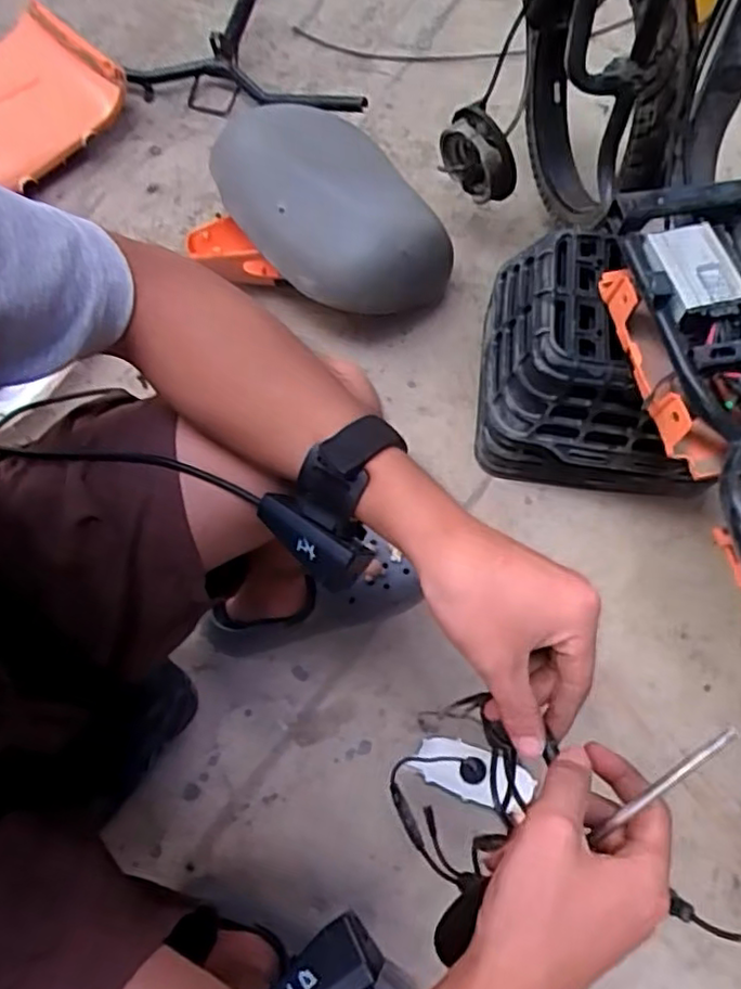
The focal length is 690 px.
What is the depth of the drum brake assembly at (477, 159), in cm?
92.3
